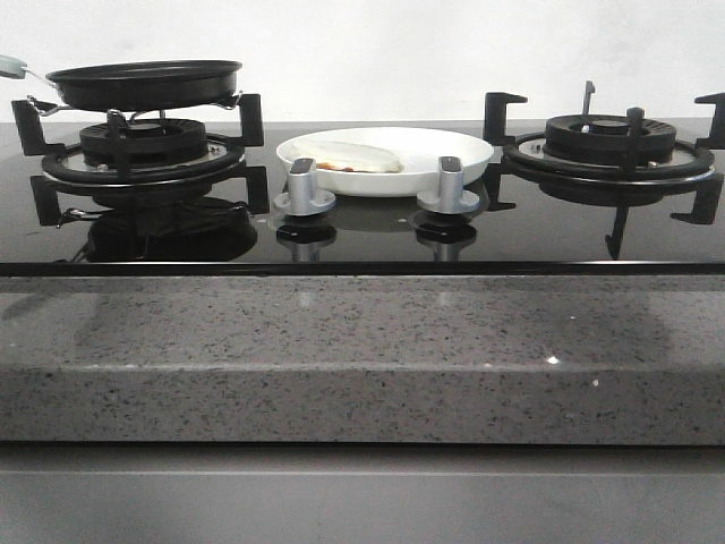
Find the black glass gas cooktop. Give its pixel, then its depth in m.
(372, 228), 0.411 m
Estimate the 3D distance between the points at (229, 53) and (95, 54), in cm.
18.5
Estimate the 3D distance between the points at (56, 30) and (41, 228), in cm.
29.2
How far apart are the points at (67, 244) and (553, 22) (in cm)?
77.9
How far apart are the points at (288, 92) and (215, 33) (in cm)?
12.1
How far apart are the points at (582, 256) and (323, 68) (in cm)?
47.7
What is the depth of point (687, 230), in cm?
83.6
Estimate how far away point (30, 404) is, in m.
0.240
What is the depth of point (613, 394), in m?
0.234
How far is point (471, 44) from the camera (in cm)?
74.8
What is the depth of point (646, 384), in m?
0.232
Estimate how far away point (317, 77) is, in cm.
76.7
